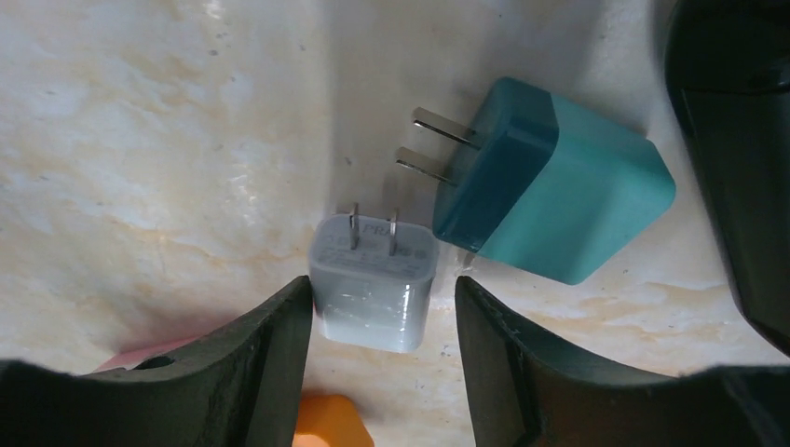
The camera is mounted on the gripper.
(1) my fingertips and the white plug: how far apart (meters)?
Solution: 0.025 m
